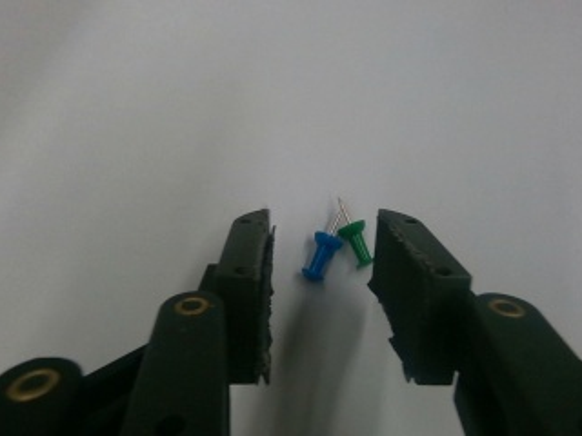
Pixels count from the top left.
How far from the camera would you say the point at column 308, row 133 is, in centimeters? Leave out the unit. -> 14.1
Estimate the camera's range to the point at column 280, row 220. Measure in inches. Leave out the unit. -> 5.0
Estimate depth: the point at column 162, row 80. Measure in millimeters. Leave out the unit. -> 144
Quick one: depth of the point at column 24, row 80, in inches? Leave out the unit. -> 5.5
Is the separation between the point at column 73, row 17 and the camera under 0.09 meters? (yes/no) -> No.
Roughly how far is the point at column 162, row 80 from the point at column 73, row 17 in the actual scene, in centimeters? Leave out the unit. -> 4.7
